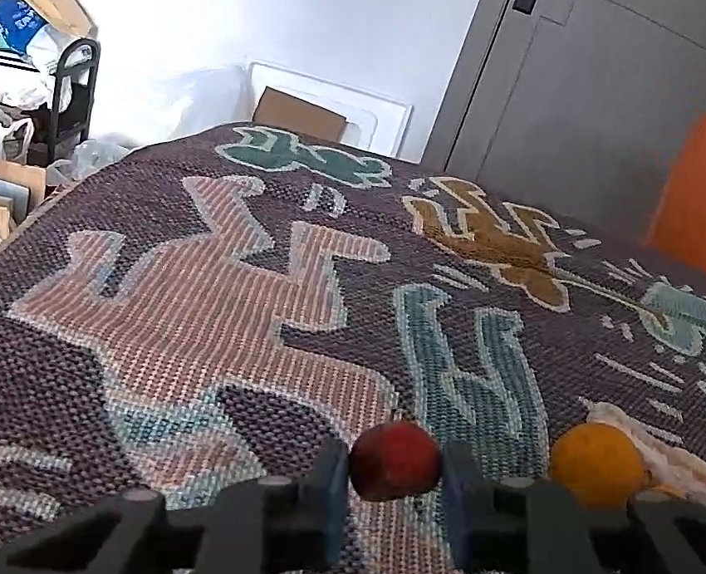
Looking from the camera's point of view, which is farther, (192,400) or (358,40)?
(358,40)

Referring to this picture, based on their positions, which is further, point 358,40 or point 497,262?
point 358,40

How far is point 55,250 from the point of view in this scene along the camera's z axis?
0.26 m

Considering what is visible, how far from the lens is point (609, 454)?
7.82 inches

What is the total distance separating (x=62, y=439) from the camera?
0.18m

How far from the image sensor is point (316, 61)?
1599 mm

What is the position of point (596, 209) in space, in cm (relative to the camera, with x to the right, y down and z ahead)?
(70.8, -23.1, 171.5)

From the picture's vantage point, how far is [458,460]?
124mm

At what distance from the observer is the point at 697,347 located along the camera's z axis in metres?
0.37

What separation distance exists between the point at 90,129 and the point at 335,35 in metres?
0.77

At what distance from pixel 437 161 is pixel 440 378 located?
4.915 ft

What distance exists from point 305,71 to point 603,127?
0.84m

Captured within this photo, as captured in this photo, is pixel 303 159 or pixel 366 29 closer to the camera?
pixel 303 159

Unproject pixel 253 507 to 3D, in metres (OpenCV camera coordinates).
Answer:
(-0.016, 0.034, 0.092)

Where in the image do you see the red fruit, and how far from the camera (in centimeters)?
(396,462), 12.9 centimeters

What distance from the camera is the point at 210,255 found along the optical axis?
296mm

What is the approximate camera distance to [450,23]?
1517 millimetres

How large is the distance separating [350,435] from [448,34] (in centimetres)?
151.9
